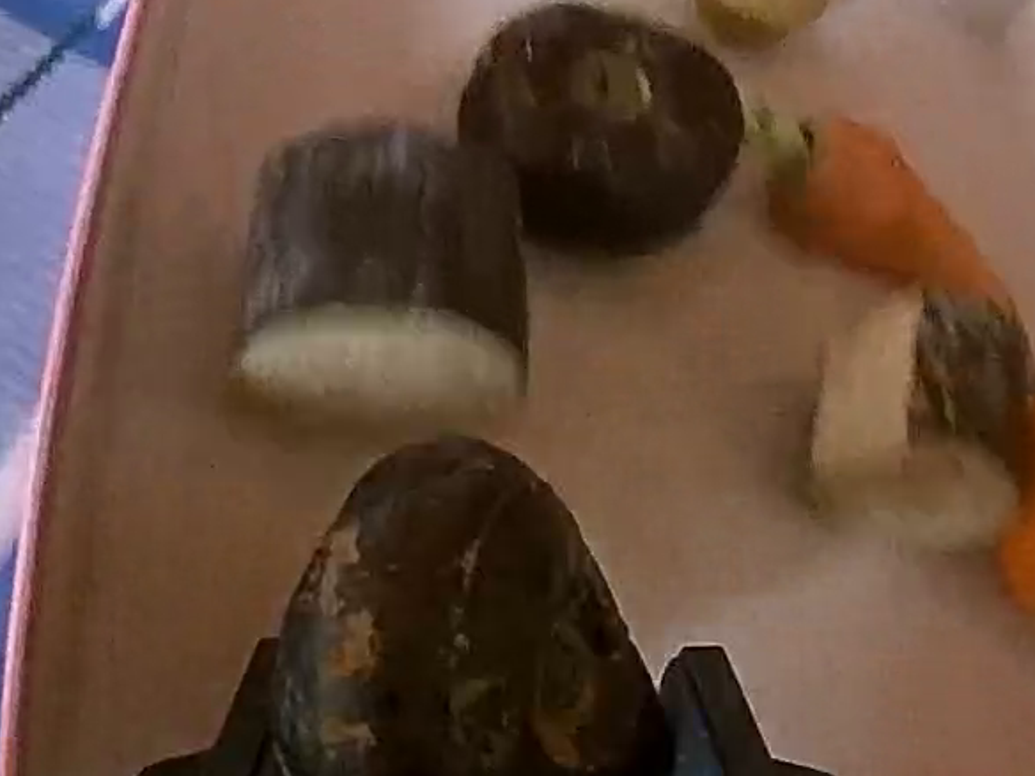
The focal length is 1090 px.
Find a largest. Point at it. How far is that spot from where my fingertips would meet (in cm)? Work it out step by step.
Where the fingertips would meet: at (483, 667), depth ≈ 13.1 cm
Largest: at (385, 298), depth ≈ 11.7 cm
Ahead = object depth − fingertip depth = 11.7 − 13.1 = -1.4 cm
Right of the fingertips ≈ -1.1 cm
Down from the fingertips ≈ -4.4 cm
Total distance = √(ahead² + right² + down²) = √((-1.4)² + (-1.1)² + (-4.4)²) = 4.7 cm
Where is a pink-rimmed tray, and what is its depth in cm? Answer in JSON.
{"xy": [98, 286], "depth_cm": 12.1}
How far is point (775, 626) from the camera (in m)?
0.151
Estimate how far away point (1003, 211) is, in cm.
20.5
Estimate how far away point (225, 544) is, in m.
0.132
